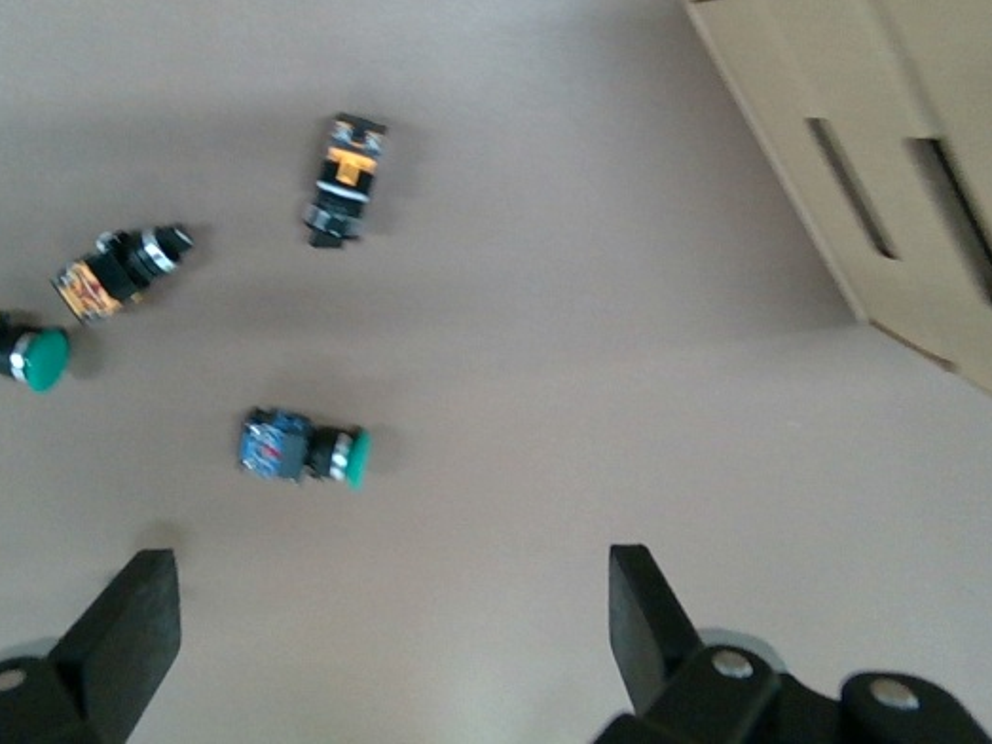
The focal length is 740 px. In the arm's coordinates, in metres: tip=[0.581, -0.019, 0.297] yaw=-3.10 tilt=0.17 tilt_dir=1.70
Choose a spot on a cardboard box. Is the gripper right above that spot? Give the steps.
Cardboard box: at (875, 37)
Going straight down, the gripper lands at: (412, 250)
Error right in the picture: about 0.174 m
Error up in the picture: about 0.116 m
Picture right, in the arm's axes = (cos(yaw), sin(yaw)) = (cos(-3.10), sin(-3.10)) = (-0.999, -0.042)
Picture up, in the arm's axes = (-sin(yaw), cos(yaw)) = (0.042, -0.999)
Move = error right * picture right + error up * picture up = 0.174 * (-0.999, -0.042) + 0.116 * (0.042, -0.999) = (-0.169, -0.123) m
Target = tip + move = (0.581, -0.019) + (-0.169, -0.123) = (0.412, -0.142) m
Distance to move = sqrt((-0.169)^2 + (-0.123)^2) = 0.209 m
Lined up (within 0.02 m)? 0.209 >= 0.02, so no
